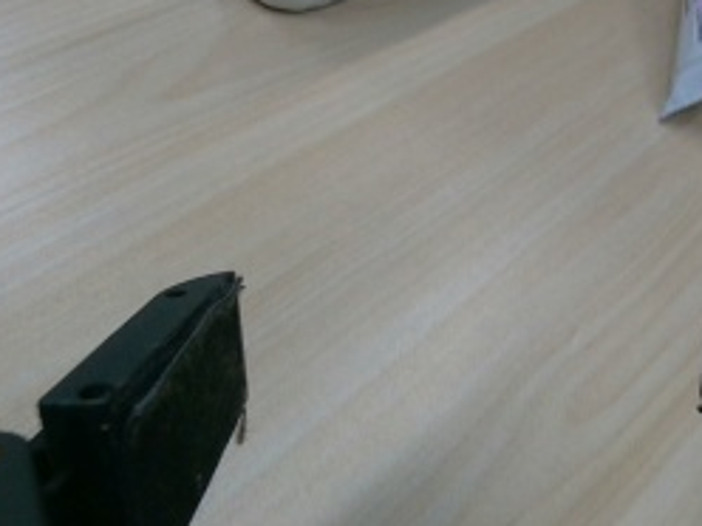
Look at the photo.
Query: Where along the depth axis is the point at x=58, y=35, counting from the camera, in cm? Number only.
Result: 25.5
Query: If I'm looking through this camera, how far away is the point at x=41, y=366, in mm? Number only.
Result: 165
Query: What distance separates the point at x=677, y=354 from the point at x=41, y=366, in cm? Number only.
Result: 17.1
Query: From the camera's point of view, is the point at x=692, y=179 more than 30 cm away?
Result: No.
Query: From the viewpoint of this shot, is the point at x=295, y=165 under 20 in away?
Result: Yes.
